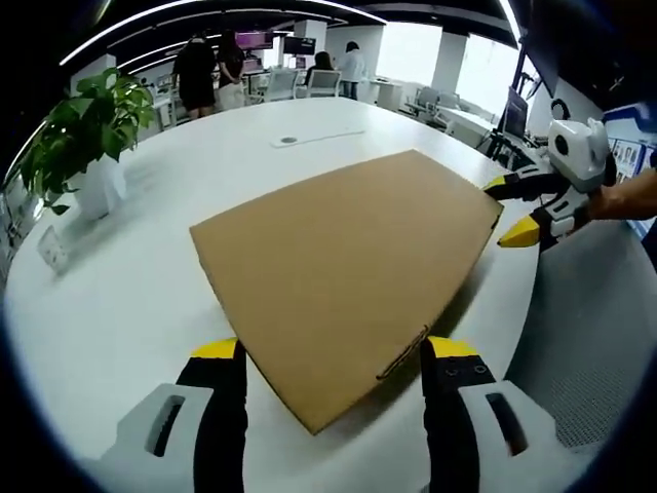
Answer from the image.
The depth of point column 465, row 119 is 1.66 m.
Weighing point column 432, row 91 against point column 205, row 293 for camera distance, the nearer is point column 205, row 293.
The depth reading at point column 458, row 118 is 1.72 m.
